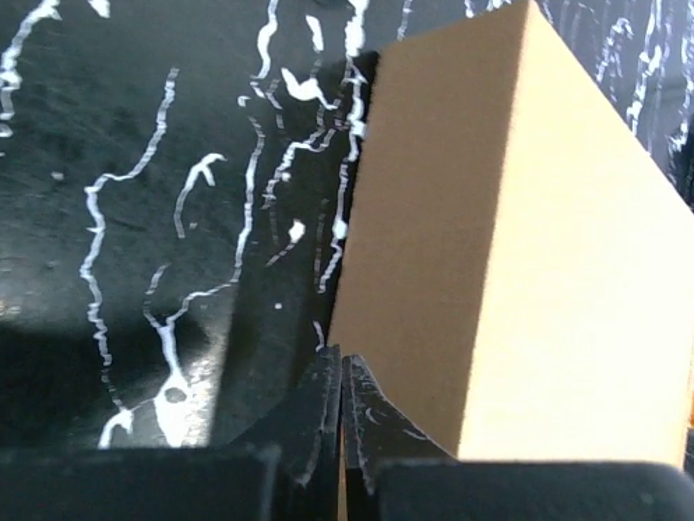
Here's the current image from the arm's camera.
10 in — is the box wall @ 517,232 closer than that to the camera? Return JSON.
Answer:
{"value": true}
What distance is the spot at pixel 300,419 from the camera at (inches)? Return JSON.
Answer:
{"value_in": 3.5}
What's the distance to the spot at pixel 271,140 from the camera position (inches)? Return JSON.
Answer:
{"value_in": 6.9}
